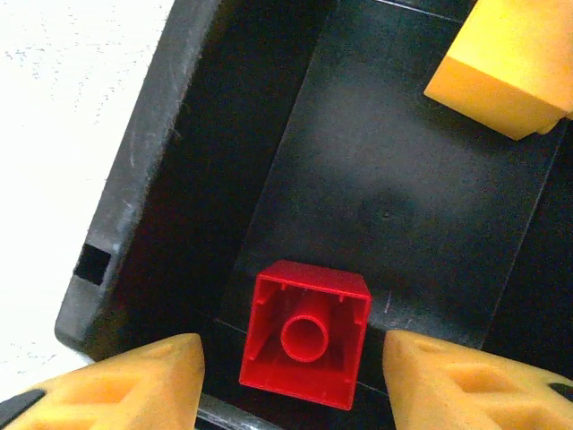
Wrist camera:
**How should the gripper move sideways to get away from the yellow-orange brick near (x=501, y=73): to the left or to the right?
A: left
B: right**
A

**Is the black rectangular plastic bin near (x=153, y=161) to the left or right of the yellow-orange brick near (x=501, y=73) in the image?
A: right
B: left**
B

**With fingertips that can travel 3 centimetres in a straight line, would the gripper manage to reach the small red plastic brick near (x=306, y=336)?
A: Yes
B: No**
A

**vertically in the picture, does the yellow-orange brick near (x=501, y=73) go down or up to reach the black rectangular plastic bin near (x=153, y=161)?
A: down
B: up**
A

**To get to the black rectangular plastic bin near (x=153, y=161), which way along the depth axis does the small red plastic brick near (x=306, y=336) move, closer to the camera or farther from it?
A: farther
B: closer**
B

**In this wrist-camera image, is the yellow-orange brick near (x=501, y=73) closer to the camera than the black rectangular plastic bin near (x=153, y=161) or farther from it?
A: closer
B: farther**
B

